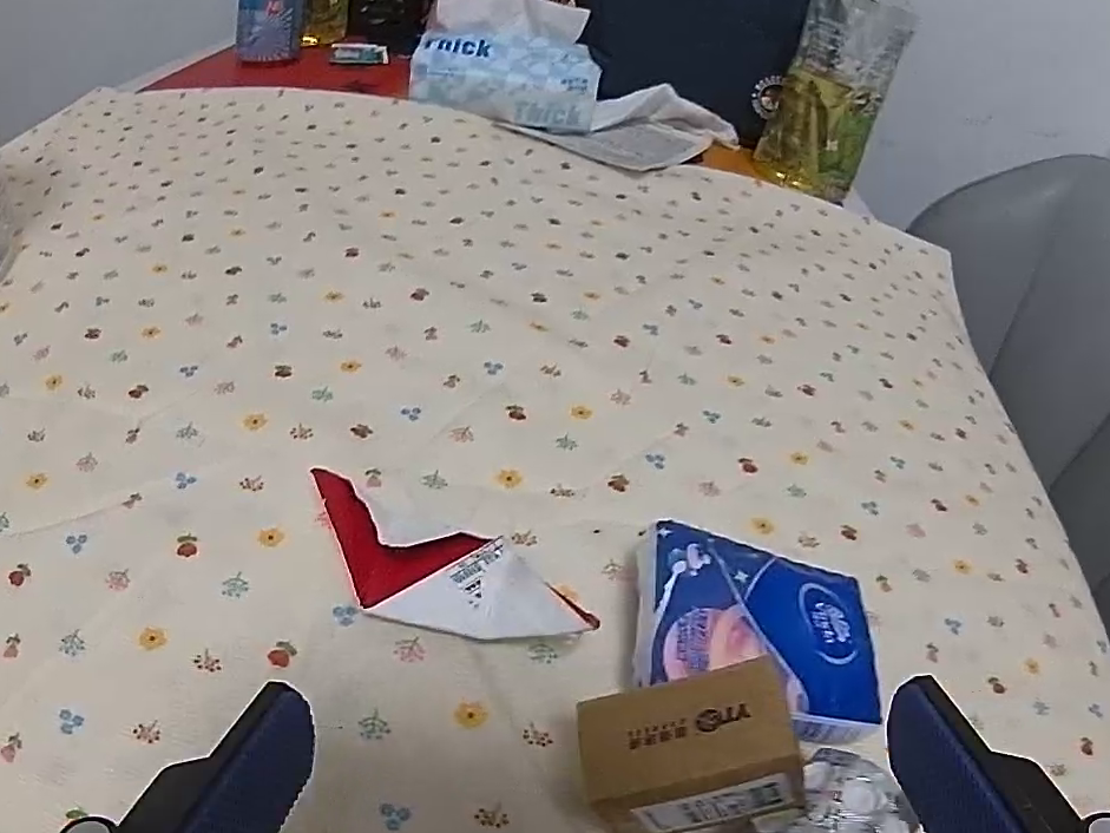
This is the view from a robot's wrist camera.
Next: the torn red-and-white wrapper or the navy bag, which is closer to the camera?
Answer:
The torn red-and-white wrapper
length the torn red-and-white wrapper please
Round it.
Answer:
7 cm
